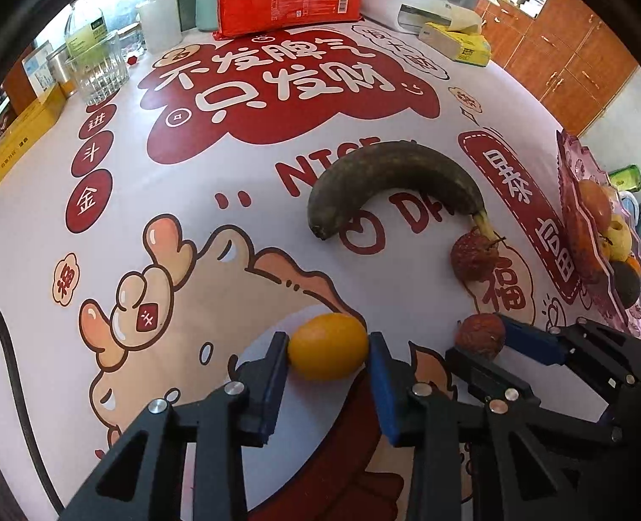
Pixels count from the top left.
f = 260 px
<question>camera to pixel x=291, y=292 distance pls
A rough figure will do. Use a full sentence.</question>
<answer>Pixel x=291, y=292 has a depth from the camera of 14 cm.</answer>
<question>What's the camera's distance to pixel x=351, y=180? A rough figure will do. Use a full sentence.</question>
<answer>The photo places pixel x=351, y=180 at a depth of 14 cm.</answer>
<question>Please report the distance between the lens and pixel x=525, y=367. A rough figure will do. Use a full sentence.</question>
<answer>The camera's distance to pixel x=525, y=367 comes out to 14 cm.</answer>
<question>Between pixel x=192, y=305 and pixel x=313, y=465, which is at greater depth? Use a full sentence.</question>
<answer>In this photo, of pixel x=192, y=305 and pixel x=313, y=465, the more distant one is pixel x=192, y=305.</answer>
<question>How long would a straight line from pixel x=465, y=266 to pixel x=192, y=305 be? A rough figure will do. Use a full sentence.</question>
<answer>In the real scene, pixel x=465, y=266 and pixel x=192, y=305 are separated by 16 cm, point to point.</answer>
<question>Estimate the real-world distance between pixel x=313, y=465 and pixel x=351, y=180. A rough figure will do. Use a full sentence.</question>
<answer>The actual distance between pixel x=313, y=465 and pixel x=351, y=180 is close to 15 cm.</answer>
